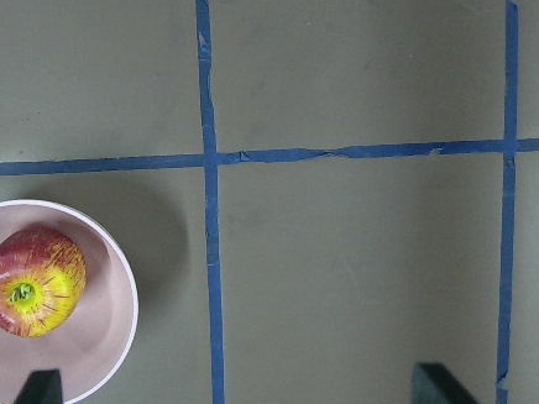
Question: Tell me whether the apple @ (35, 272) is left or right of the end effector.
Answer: left

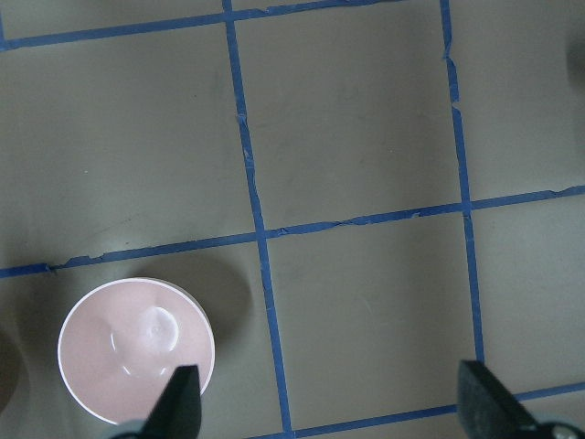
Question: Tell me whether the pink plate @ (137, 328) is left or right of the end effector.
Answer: left

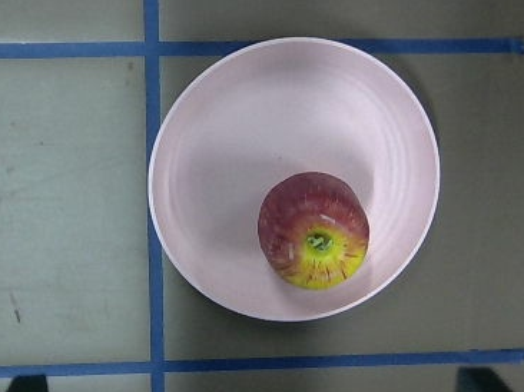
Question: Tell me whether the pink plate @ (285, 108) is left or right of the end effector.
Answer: right

